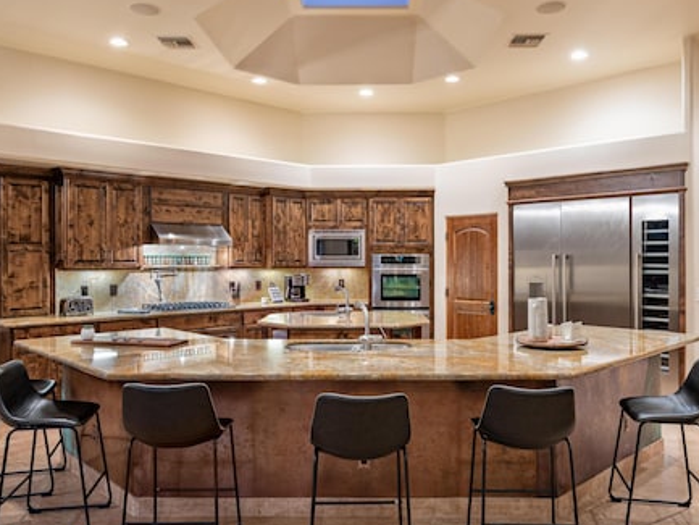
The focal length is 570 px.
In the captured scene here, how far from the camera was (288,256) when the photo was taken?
7.90m

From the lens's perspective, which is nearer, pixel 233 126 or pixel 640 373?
pixel 640 373

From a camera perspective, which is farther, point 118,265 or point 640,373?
point 118,265

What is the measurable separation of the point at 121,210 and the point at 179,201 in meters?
0.73

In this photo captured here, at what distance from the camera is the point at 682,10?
16.6ft

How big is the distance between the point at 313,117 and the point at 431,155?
6.01 feet

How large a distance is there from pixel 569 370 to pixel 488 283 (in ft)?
14.1

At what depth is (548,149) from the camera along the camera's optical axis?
6948 millimetres

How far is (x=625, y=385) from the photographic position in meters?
3.99

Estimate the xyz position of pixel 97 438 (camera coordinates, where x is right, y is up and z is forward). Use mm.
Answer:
(-1678, -1174, 3786)

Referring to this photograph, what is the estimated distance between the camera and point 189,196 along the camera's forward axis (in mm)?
7118

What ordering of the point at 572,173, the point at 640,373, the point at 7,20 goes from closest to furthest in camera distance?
1. the point at 640,373
2. the point at 7,20
3. the point at 572,173

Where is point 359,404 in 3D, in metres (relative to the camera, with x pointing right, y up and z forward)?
(0.04, -0.65, 2.61)

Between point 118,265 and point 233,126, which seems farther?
point 233,126

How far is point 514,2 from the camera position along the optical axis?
492cm

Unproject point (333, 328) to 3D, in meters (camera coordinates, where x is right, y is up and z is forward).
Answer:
(-0.16, -0.66, 5.69)

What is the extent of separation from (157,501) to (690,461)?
151 inches

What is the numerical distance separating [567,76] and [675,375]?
3.62 metres

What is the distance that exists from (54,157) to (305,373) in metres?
4.33

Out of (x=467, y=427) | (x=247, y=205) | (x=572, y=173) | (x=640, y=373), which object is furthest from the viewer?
(x=247, y=205)

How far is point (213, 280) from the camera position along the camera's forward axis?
24.9ft

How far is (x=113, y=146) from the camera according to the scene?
626cm

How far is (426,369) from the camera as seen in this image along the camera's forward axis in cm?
304
